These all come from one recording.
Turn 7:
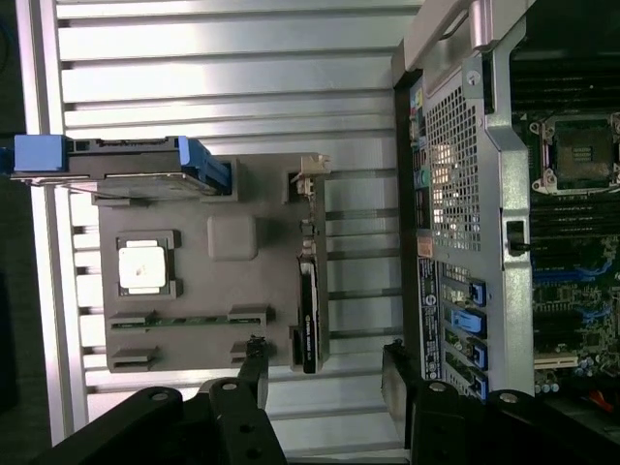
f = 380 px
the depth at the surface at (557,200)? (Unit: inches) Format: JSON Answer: {"estimate_in": 14.3}
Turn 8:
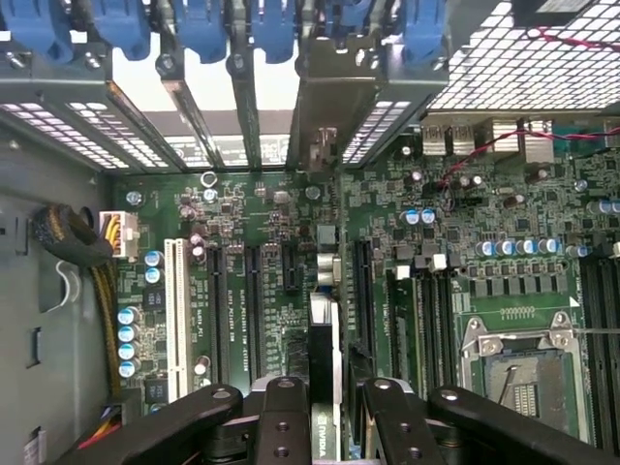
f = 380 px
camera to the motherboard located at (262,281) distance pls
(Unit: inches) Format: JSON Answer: {"estimate_in": 8.4}
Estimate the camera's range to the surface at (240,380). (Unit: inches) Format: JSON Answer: {"estimate_in": 8.2}
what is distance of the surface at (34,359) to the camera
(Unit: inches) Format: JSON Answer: {"estimate_in": 5.8}
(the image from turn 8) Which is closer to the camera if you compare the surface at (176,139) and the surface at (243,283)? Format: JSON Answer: {"estimate": "surface at (176,139)"}
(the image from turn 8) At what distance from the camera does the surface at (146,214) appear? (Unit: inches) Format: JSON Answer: {"estimate_in": 8.3}
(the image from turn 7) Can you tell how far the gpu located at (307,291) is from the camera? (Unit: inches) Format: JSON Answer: {"estimate_in": 11.7}
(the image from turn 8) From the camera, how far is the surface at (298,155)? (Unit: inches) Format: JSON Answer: {"estimate_in": 7.7}
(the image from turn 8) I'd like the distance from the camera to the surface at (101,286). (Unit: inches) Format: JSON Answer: {"estimate_in": 7.7}
